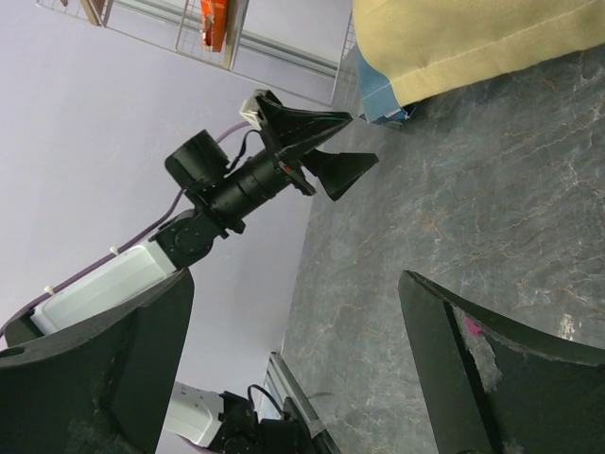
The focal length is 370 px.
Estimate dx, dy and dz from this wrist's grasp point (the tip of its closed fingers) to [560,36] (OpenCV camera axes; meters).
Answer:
(0.123, -0.110, 0.022)

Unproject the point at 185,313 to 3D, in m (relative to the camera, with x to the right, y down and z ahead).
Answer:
(-0.043, 0.032, 0.139)

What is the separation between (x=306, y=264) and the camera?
78.5 cm

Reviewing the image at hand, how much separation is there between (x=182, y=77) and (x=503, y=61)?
2.615ft

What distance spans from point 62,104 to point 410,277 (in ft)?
2.967

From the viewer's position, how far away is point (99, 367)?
0.080 meters

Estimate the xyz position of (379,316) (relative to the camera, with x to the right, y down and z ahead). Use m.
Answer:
(0.096, 0.108, 0.452)

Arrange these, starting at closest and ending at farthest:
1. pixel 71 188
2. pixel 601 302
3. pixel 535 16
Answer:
pixel 535 16
pixel 601 302
pixel 71 188

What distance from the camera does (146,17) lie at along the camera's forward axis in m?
0.828

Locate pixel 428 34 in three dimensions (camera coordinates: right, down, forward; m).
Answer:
(0.075, -0.113, 0.214)

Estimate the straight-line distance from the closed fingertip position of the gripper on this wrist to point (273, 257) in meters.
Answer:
0.760

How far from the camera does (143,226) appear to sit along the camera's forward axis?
2.735 feet

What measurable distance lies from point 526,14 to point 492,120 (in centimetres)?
17.8

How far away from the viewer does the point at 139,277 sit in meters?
0.462

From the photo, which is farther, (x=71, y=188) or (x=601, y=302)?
(x=71, y=188)

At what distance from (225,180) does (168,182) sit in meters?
0.441

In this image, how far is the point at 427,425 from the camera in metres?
0.329

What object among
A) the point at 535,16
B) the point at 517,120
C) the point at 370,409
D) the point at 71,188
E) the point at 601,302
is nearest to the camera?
the point at 535,16

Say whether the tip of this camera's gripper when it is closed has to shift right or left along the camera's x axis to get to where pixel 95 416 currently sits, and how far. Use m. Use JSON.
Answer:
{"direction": "left", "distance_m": 0.042}

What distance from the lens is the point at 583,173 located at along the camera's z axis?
0.790ft

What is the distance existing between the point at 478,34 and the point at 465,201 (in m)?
0.180

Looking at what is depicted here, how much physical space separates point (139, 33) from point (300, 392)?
0.834 m

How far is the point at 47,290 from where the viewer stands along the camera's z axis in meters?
0.487

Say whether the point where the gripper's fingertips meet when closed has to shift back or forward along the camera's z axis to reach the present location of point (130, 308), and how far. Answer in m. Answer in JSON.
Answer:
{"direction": "back", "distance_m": 0.047}

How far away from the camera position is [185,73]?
33.50 inches

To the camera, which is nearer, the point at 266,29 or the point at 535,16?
the point at 535,16

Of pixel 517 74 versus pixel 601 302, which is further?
pixel 517 74
